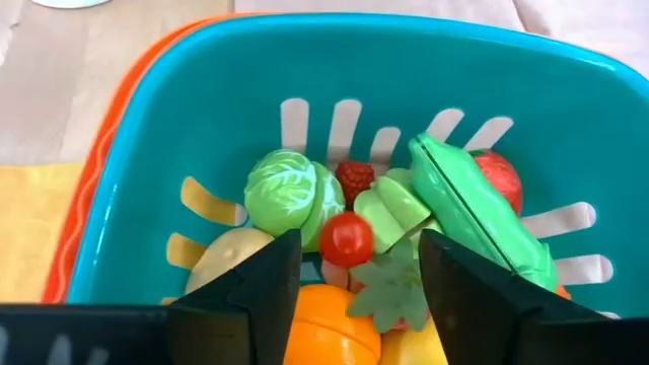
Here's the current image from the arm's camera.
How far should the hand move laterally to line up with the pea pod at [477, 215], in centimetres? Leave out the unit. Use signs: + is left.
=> -5.8
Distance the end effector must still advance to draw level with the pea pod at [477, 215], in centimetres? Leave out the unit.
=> 3.9
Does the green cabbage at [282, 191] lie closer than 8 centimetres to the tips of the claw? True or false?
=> true
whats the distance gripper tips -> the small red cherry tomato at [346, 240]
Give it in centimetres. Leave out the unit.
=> 3.6
